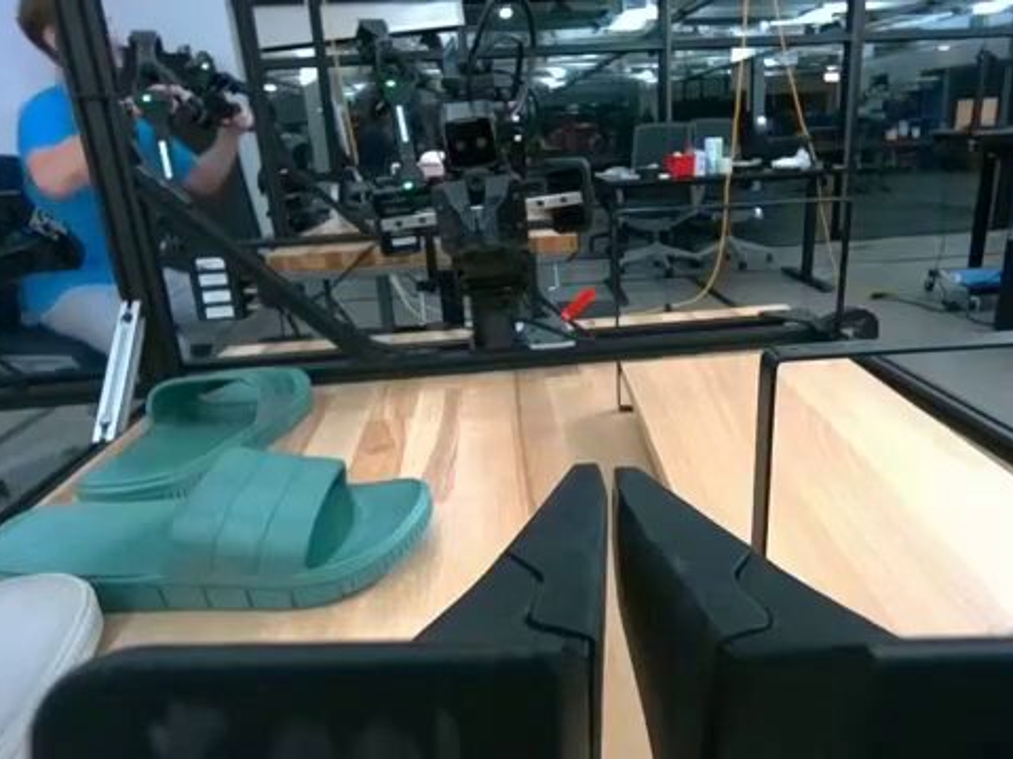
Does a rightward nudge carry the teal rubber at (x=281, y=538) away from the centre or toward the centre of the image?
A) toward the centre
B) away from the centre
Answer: A
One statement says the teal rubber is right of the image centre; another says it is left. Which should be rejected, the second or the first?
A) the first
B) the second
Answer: A
